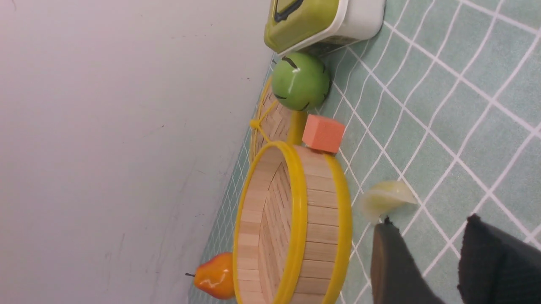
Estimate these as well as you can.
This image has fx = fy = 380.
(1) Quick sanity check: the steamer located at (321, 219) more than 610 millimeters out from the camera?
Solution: Nope
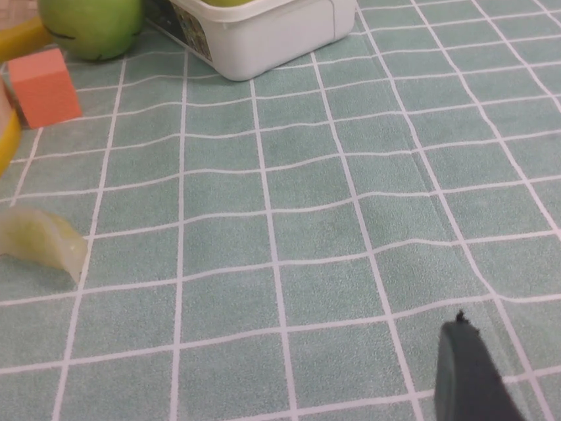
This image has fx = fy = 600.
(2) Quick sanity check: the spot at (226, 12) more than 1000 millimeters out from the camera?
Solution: Nope
